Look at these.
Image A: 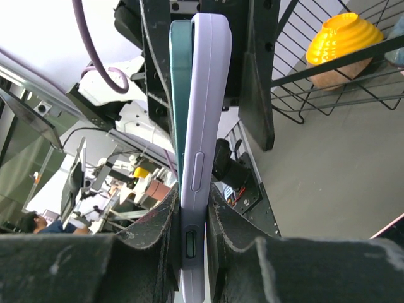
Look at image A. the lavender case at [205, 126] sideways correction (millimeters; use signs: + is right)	5
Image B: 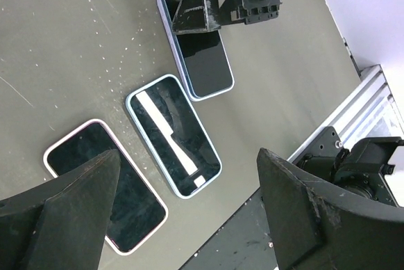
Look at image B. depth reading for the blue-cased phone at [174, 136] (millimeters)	346
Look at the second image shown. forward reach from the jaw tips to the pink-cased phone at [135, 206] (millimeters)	46
